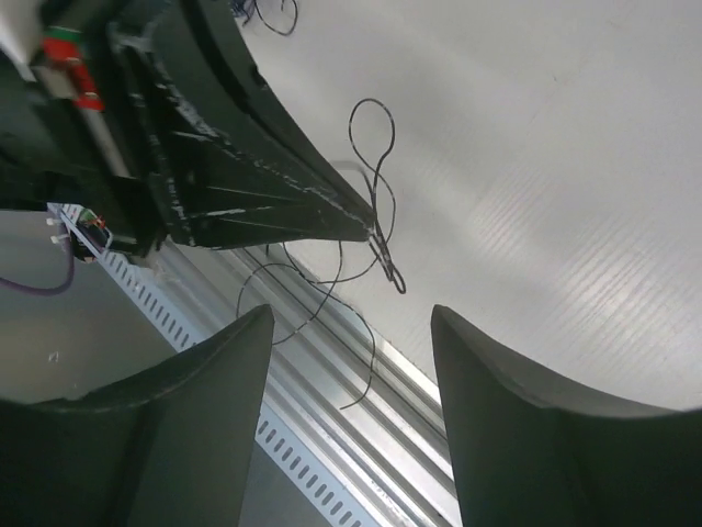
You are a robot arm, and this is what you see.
how far away is the spot at (87, 118) from the camera in this shot
[A] 12.2 centimetres
[B] 18.9 centimetres
[C] 29.5 centimetres
[D] 7.8 centimetres
A
how far away is the spot at (666, 109) from the camera in this shot
[A] 53.5 centimetres
[B] 18.6 centimetres
[C] 37.6 centimetres
[D] 26.4 centimetres
D
how far away is the spot at (527, 298) from the camera in this shot
[A] 18.1 centimetres
[B] 30.3 centimetres
B
how far away is the spot at (667, 114) from the camera in this shot
[A] 16.5 centimetres
[B] 10.3 centimetres
[C] 26.4 centimetres
C
how far away is the spot at (396, 156) from the camera in this shot
[A] 65.9 centimetres
[B] 33.7 centimetres
B
